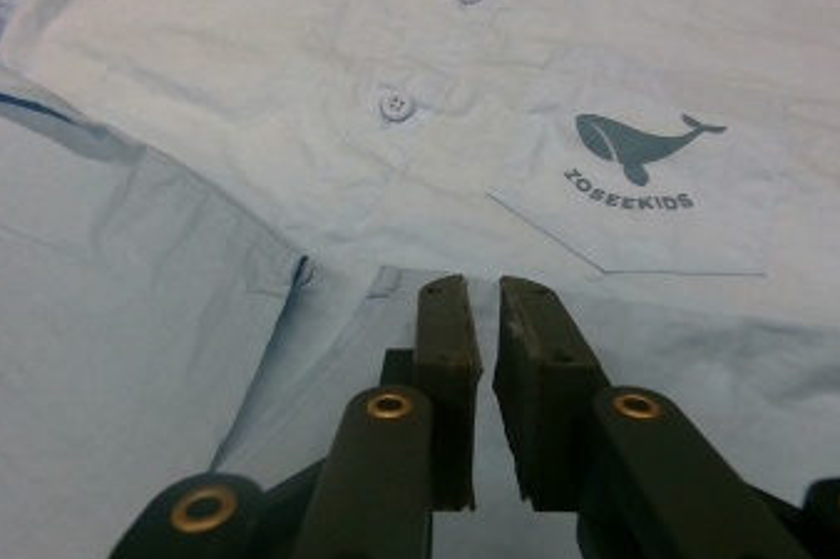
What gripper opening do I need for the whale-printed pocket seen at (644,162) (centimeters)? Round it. 9 centimeters
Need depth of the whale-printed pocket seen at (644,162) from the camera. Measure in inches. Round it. 7 inches
